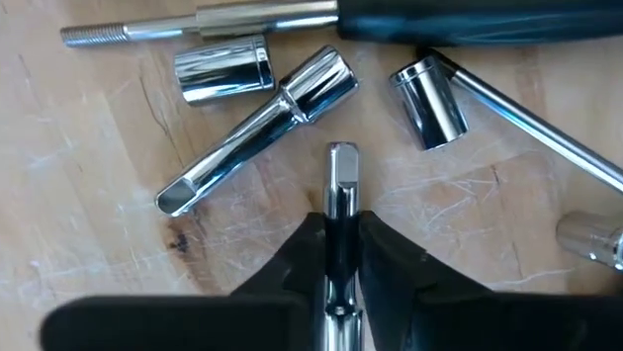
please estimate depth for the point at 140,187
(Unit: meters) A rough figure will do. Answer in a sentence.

The point at 140,187 appears at a camera distance of 0.10 m.

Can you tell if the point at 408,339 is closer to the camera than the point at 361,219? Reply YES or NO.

YES

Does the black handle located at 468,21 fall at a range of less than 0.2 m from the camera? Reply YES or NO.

YES

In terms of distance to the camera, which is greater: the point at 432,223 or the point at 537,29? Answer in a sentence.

Of the pair the point at 432,223 and the point at 537,29, the one farther out is the point at 432,223.

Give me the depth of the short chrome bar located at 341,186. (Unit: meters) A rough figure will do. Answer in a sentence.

Looking through the camera, the short chrome bar located at 341,186 is about 0.10 m away.

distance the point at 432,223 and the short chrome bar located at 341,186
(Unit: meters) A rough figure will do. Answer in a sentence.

The real-world distance between the point at 432,223 and the short chrome bar located at 341,186 is approximately 0.04 m.

